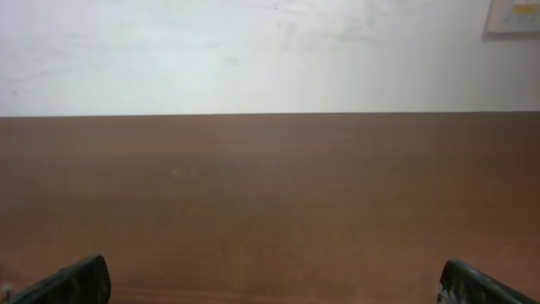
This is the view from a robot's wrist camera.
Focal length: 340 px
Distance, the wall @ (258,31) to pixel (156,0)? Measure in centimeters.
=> 17 cm
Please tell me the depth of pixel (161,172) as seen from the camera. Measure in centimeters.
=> 46 cm
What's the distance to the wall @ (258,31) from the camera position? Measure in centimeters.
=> 56 cm
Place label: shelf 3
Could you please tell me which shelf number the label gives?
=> Shelf 3
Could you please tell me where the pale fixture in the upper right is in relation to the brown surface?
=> It is above the brown surface, on the pale area at the top.
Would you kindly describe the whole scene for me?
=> A plain, smooth brown surface fills most of the view, with a pale, faintly marked wall above it. Part of a light-coloured fixture shows at the top right, and two dark gripper tips reach in from the bottom corners. No loose objects are clearly visible on the brown surface.
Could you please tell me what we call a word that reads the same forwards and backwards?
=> A palindrome
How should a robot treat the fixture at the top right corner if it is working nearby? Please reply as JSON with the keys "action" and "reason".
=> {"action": "keep clear and avoid bumping or pressing it", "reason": "it looks like a fixed fitting and is only partly in view"}
